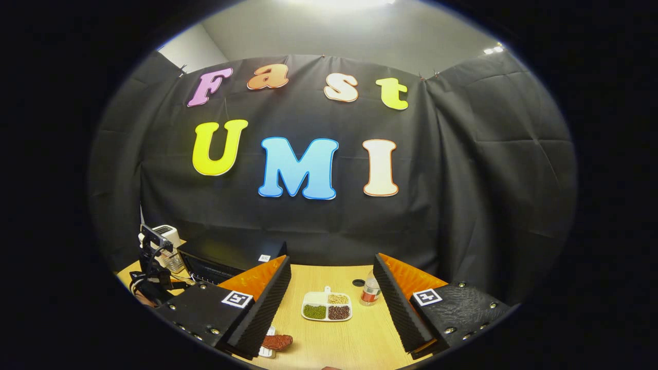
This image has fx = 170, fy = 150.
Tell me by how much the spot at pixel 380,211 is farther from the camera than the spot at pixel 206,244. Answer in millimetres.
Answer:
299
What's the camera's distance to the spot at pixel 306,307? Answer in millimetres.
Answer:
368
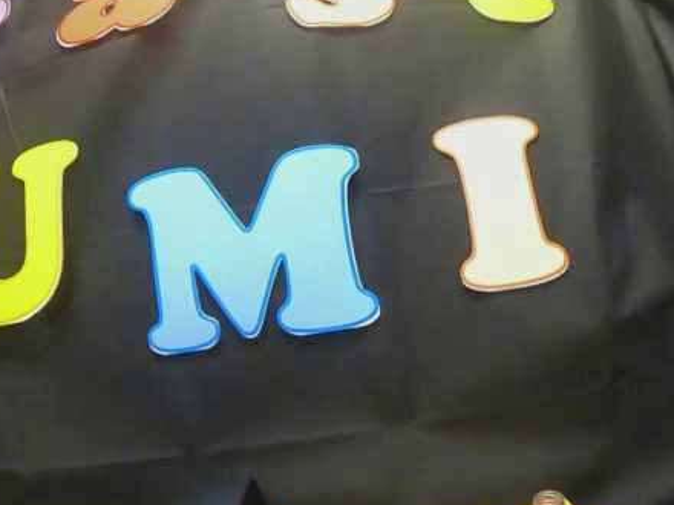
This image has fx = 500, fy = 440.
Tell me by how much the spot at pixel 558,14 is farther from the camera than the spot at pixel 598,346. Answer in millimetres.
Answer:
110
What's the camera's distance to the spot at pixel 270,375? Answer in millimetres.
Answer:
651
